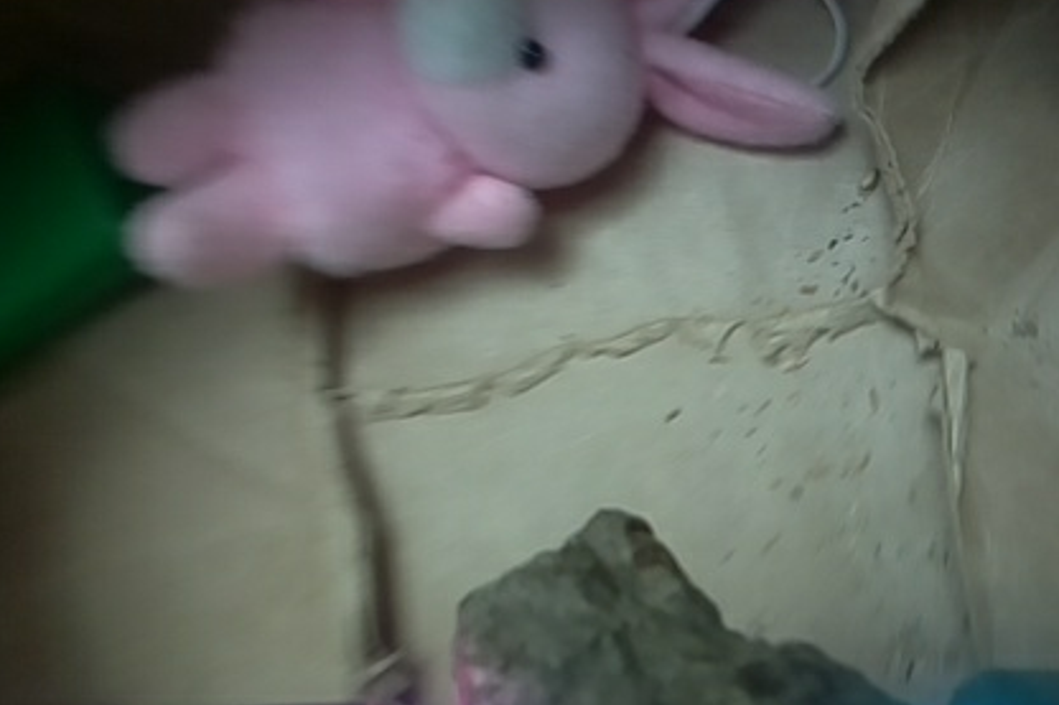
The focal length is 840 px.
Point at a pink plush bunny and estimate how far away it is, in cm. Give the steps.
Location: (383, 118)
Edges: (112, 128), (696, 23)
Apparent size = sqrt((696 - 112)^2 + (128 - 23)^2) = 593 px
Physical size ≈ 9.2 cm
Distance = focal length * physical size / apparent size = 840 * 9.2 / 593 = 13.0 cm
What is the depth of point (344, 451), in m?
0.157
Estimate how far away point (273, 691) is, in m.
0.159
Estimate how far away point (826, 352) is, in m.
0.148
